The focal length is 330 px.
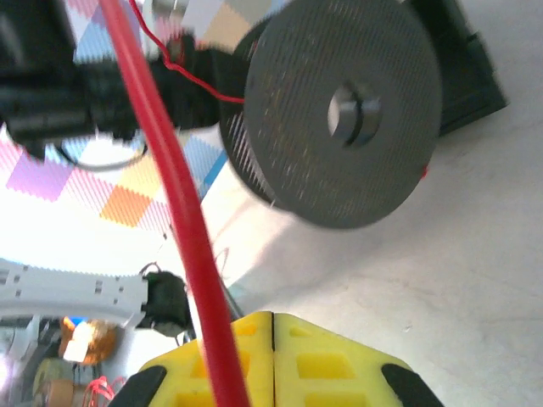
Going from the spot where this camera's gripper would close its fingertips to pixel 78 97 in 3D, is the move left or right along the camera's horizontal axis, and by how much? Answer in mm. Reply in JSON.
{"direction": "left", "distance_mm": 128}

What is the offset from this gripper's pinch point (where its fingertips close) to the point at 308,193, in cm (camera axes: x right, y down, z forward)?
(3.1, -4.4, 17.1)

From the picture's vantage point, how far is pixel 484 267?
1.076ft

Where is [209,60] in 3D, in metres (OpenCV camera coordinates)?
(-0.045, -0.111, 0.256)

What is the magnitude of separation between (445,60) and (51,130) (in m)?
0.420

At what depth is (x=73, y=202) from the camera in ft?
2.281

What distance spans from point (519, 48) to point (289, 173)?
0.335 meters

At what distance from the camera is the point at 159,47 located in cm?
23.0

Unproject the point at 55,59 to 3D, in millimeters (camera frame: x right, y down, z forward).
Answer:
(-129, -88, 200)

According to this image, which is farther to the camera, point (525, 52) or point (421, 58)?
point (525, 52)

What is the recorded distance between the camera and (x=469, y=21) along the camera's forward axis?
43.5 centimetres

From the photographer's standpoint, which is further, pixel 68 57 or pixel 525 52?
pixel 525 52

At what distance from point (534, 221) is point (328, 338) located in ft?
1.105

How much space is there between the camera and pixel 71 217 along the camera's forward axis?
709 mm

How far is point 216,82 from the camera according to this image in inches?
10.14

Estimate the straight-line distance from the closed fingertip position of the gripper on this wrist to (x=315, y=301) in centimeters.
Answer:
37.9

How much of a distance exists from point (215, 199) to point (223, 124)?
1.521 feet

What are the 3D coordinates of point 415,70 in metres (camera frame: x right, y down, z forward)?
(0.127, -0.115, 0.284)

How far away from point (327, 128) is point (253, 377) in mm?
226

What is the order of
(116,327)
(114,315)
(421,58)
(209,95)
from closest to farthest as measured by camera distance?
(209,95) → (421,58) → (114,315) → (116,327)

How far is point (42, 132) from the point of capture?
0.222 metres

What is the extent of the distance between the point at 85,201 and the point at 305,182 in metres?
0.612

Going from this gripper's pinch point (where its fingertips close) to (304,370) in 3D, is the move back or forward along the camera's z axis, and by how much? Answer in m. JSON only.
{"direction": "back", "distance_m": 0.021}

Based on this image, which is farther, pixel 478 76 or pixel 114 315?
pixel 114 315

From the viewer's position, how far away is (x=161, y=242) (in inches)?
32.85

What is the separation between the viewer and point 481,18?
1.392ft

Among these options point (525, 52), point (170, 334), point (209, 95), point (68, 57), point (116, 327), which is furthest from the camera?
point (116, 327)
